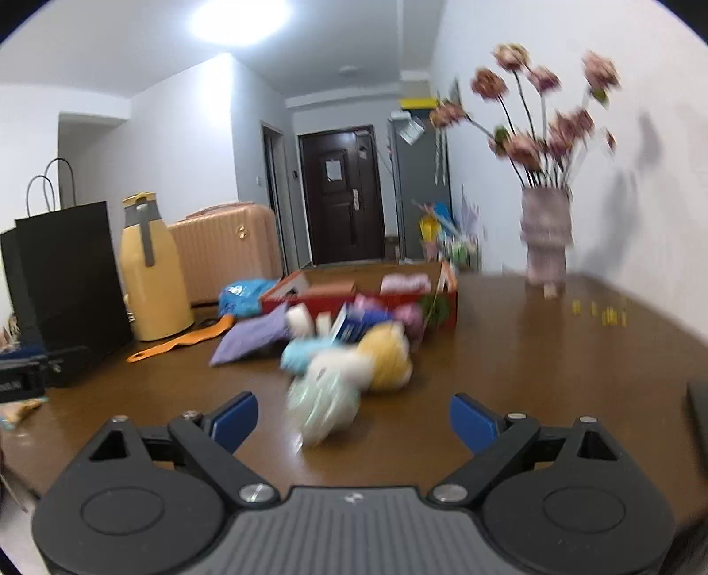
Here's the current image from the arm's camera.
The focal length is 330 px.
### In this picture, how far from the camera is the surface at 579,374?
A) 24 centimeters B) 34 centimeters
B

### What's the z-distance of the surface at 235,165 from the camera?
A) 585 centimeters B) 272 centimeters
B

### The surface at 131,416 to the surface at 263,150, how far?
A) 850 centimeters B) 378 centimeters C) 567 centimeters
B

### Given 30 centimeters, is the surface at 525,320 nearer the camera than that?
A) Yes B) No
B

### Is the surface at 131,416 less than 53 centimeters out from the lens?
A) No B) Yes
B

